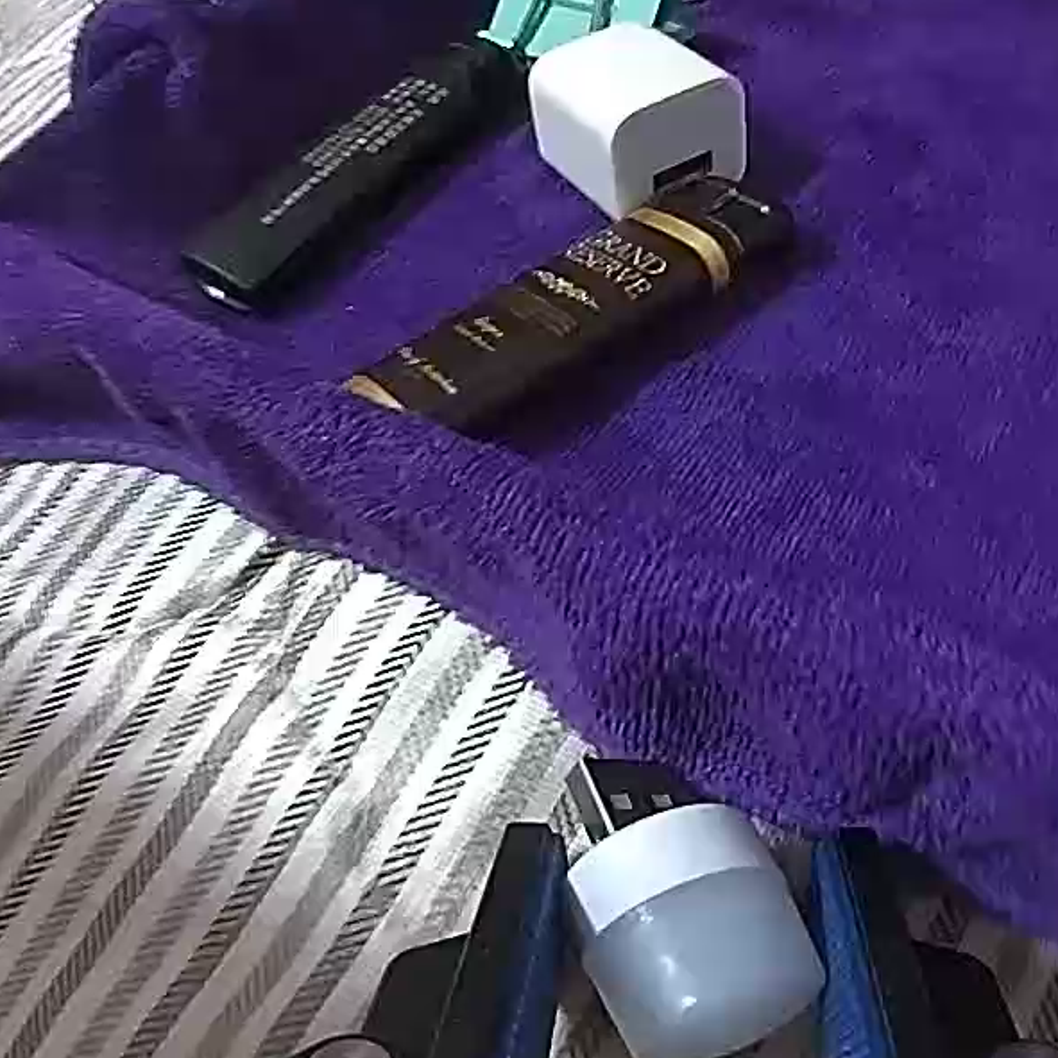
1. Would shoving the purple towel at pixel 1024,473 leftward bring it closer to the middle of the picture? Answer in JSON.
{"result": "yes"}
2. Starting at the small white jar at pixel 695,930 and applying the offset to the flat black stick at pixel 353,179 twice, on which side of the flat black stick at pixel 353,179 do you land, right or left? Answer in JSON.
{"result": "left"}
3. Of the flat black stick at pixel 353,179 and the boxy white charger at pixel 639,115, how many sit further left in the photo than the boxy white charger at pixel 639,115: one or none? Answer in JSON.
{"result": "one"}
4. If someone blew on the small white jar at pixel 695,930 from the side facing away from the middle of the photo, which way would it drift in the image, right or left? Answer in JSON.
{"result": "left"}
